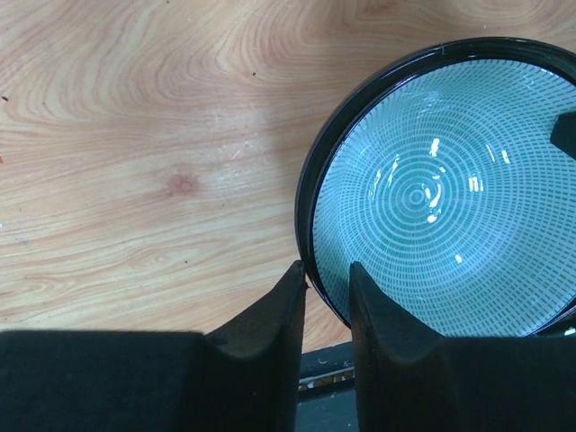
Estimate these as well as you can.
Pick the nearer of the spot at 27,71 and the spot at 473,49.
The spot at 473,49.
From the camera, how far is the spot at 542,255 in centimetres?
14.7 centimetres, roughly.
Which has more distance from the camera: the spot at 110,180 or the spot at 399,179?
the spot at 110,180
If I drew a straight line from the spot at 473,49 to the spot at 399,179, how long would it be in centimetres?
About 5.6 centimetres apart.
